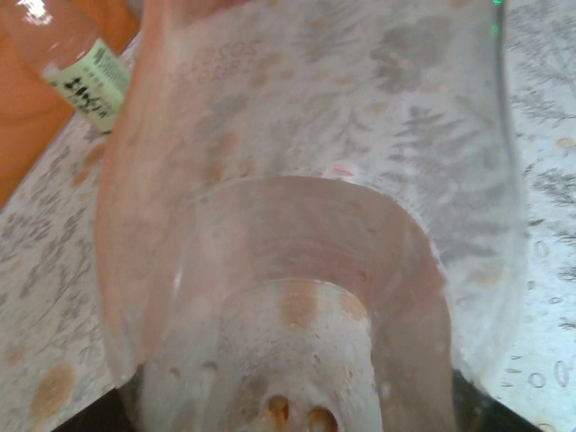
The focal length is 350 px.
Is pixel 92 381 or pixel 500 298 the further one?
pixel 92 381

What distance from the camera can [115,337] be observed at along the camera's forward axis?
27.3 cm

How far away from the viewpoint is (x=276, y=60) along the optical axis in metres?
0.409

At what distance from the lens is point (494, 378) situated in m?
0.174

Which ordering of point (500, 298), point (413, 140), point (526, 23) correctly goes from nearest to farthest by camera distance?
1. point (500, 298)
2. point (413, 140)
3. point (526, 23)

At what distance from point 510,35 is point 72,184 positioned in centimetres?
49.4

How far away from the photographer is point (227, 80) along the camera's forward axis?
0.409 m

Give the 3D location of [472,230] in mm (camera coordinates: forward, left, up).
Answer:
(219, -116, -10)

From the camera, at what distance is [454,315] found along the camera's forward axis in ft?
0.645

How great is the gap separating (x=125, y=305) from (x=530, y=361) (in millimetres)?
276

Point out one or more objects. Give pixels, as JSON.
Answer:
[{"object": "clear bottle", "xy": [306, 180]}]

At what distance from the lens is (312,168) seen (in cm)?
30.1

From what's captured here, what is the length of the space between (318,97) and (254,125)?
7.0 centimetres

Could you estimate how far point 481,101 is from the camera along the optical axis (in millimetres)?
275

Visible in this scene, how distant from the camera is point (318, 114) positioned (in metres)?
0.337

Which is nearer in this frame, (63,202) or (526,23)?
(526,23)

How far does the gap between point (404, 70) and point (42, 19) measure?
322mm

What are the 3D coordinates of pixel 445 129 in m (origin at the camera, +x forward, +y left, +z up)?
(0.272, -0.123, 0.067)
